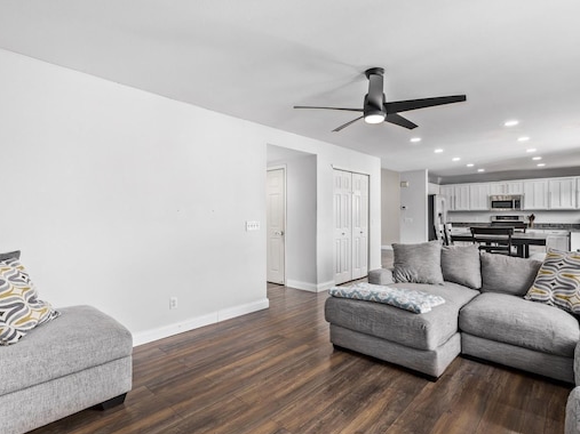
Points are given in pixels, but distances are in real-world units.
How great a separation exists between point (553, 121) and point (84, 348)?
5.63 metres

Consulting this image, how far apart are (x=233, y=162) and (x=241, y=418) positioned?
110 inches

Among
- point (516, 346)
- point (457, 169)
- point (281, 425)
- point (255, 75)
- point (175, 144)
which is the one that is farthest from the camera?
point (457, 169)

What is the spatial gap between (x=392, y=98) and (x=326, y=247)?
8.69 ft

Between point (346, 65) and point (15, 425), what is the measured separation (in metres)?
3.16

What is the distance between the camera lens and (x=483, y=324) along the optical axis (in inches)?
101

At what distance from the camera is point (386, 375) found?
8.30 feet

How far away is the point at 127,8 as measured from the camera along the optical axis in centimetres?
202

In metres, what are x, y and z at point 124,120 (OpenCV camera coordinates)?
(-1.55, -0.91, 3.16)

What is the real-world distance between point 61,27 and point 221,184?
79.7 inches

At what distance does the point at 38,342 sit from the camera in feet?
6.42

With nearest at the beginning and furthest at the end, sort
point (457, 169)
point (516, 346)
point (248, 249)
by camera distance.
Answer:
point (516, 346)
point (248, 249)
point (457, 169)

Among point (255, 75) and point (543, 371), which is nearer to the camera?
point (543, 371)

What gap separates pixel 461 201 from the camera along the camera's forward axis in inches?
394

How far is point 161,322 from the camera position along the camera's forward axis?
3428mm

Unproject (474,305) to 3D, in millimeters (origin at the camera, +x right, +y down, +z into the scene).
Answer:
(1584, 760, 2739)

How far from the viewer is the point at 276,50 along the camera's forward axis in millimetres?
2462

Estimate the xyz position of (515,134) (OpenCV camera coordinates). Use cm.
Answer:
(349, -128, 490)

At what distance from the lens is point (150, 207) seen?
3.34m

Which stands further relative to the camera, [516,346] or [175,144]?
[175,144]

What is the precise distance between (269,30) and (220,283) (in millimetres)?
2775

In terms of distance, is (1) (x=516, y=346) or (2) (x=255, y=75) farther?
(2) (x=255, y=75)

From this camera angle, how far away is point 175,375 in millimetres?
2630
